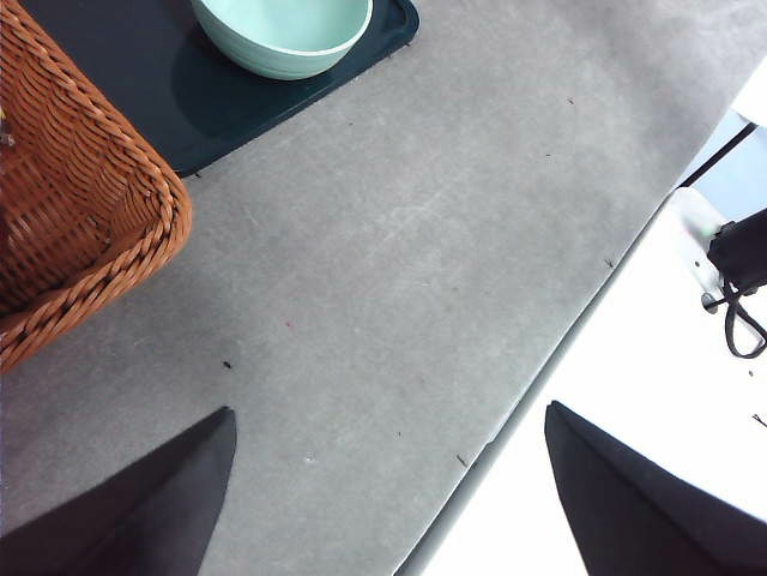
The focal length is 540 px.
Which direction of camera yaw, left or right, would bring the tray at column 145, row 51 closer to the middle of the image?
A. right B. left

B

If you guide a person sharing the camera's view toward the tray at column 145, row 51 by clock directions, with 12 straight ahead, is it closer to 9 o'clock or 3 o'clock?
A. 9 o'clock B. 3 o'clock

A

